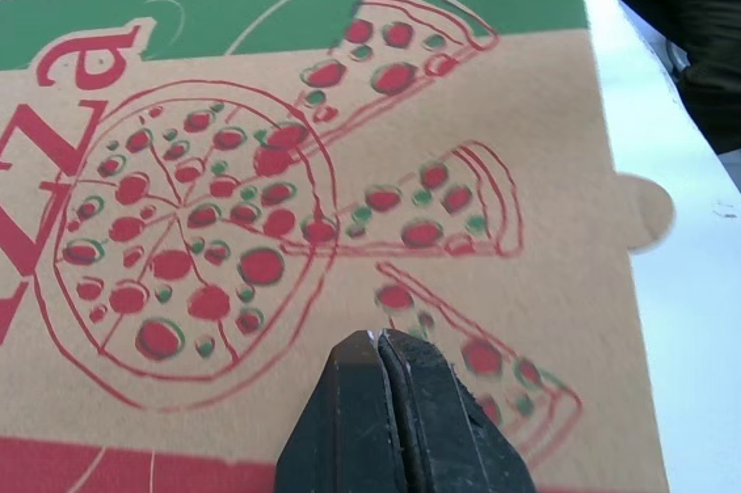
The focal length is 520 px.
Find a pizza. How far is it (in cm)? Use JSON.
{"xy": [523, 399], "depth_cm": 9.5}
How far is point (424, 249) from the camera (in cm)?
11.4
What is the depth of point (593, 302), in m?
0.10
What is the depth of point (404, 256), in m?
0.11
